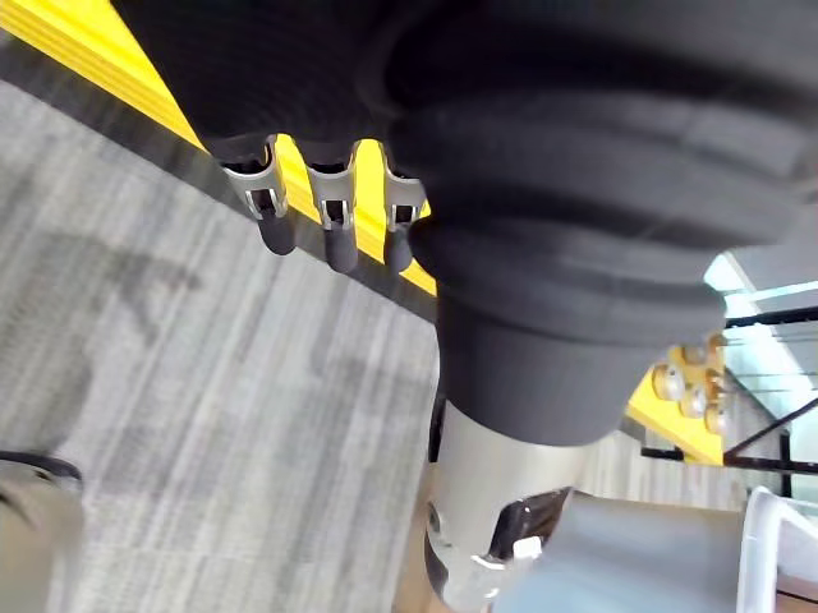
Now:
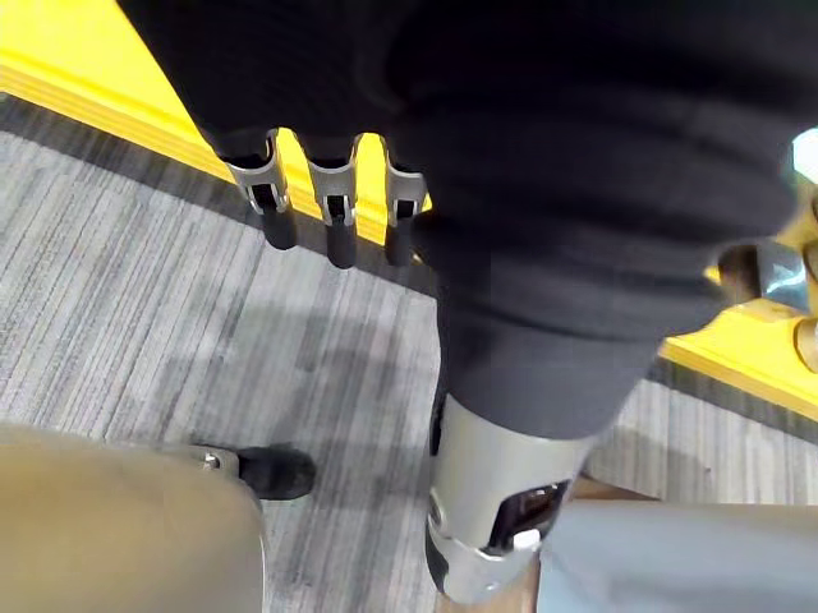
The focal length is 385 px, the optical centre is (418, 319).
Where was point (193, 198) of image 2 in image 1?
[219, 196]
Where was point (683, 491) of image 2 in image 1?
hidden
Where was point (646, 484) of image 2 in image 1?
hidden
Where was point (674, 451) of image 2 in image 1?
hidden
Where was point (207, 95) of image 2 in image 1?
on the gripper
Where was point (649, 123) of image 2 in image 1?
on the gripper
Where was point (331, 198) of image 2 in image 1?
on the gripper
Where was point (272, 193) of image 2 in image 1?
on the gripper
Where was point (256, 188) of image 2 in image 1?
on the gripper
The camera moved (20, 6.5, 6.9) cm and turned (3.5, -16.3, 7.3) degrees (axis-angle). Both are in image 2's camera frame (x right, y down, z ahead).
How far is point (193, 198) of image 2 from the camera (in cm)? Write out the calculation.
Same point in image 1: (219, 196)
Lens distortion: small
Corrected for the turn = (219, 196) rotated by (-3.5, 16.3, -7.3) degrees = (334, 249)
Parallax in x = 334 − 193 = 141 px
Pixels from centre = 334 − 418 = -84 px
Depth = (focal length × move right − pixels from centre × move ahead) ÷ parallax = (385 × 20 − (-84) × 6.9) ÷ 141 = (7700 − (-579.6)) ÷ 141 = 8279.6 ÷ 141 = 58.7 cm
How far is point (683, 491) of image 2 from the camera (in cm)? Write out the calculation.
Same point in image 1: hidden, so can't triangulate
Estimated depth ≈ 72.8 cm
